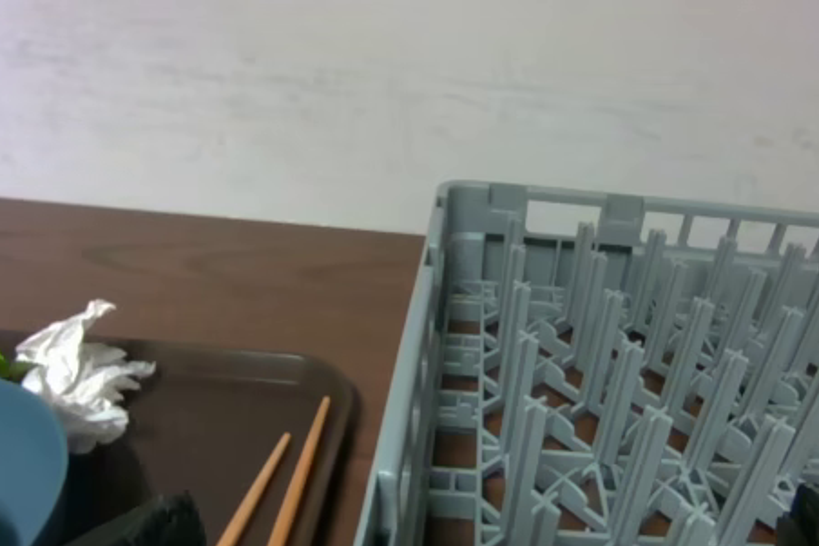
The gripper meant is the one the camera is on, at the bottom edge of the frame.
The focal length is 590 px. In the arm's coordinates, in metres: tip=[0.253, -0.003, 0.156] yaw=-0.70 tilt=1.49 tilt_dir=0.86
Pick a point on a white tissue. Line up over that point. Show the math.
White tissue: pixel (82, 374)
Spot straight below the gripper: below the picture
Error right in the picture ≈ -0.220 m
Error up in the picture ≈ 0.208 m
Picture right, in the arm's axes = (cos(yaw), sin(yaw)) = (cos(-0.70), sin(-0.70)) = (0.765, -0.644)
Picture up, in the arm's axes = (-sin(yaw), cos(yaw)) = (0.644, 0.765)
Move = error right × picture right + error up × picture up = -0.220 × (0.765, -0.644) + 0.208 × (0.644, 0.765) = (-0.034, 0.301) m
New position = tip + move = (0.253, -0.003) + (-0.034, 0.301) = (0.219, 0.298) m
Distance to move = √((-0.034)² + 0.301²) = 0.303 m
Already lined up (within 0.02 m)? 0.303 ≥ 0.02, so no
